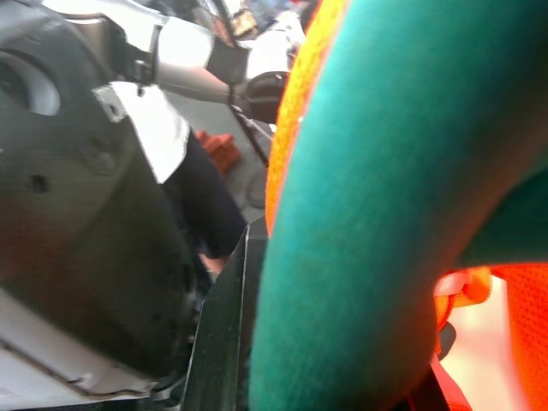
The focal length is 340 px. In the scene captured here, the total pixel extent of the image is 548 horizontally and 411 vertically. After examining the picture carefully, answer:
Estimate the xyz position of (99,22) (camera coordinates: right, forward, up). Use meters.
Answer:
(-0.148, 0.291, 0.159)

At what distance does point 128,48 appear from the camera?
1.019 feet

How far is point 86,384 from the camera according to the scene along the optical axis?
19.5cm

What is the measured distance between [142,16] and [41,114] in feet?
0.565

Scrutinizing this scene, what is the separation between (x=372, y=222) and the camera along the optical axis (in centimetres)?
4.6

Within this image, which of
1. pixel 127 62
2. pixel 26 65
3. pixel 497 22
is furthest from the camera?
pixel 127 62

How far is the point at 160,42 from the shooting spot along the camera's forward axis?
0.319 m

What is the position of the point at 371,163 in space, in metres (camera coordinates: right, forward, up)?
(0.014, 0.045, 0.006)

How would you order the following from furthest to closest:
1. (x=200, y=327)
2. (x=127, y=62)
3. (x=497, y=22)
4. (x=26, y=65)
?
(x=127, y=62)
(x=26, y=65)
(x=200, y=327)
(x=497, y=22)

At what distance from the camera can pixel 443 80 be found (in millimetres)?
42

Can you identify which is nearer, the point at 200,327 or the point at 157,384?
the point at 200,327

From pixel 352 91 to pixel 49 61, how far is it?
0.748 ft

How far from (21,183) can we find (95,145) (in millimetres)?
63

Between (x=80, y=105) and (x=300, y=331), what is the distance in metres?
0.229

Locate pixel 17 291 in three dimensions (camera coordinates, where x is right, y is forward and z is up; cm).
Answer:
(-11.5, 15.2, -3.9)

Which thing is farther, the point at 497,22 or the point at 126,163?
the point at 126,163

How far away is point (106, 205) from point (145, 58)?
0.174 meters

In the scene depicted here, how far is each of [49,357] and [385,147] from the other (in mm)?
202

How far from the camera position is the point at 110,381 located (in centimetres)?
21.1

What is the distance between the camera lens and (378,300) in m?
0.049

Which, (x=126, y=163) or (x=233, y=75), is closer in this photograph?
(x=126, y=163)

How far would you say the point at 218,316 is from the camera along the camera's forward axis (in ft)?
0.209

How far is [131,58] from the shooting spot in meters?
0.315
